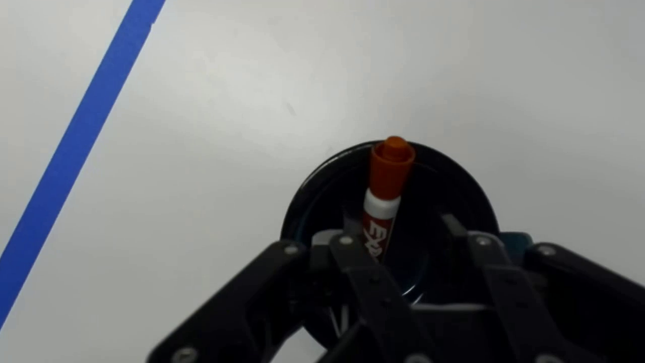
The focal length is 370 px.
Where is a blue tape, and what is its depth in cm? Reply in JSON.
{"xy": [34, 226], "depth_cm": 26.0}
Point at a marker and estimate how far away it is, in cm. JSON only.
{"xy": [393, 152], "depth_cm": 15.5}
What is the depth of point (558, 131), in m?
0.27
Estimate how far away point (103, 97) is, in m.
0.27
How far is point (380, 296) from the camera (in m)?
0.09
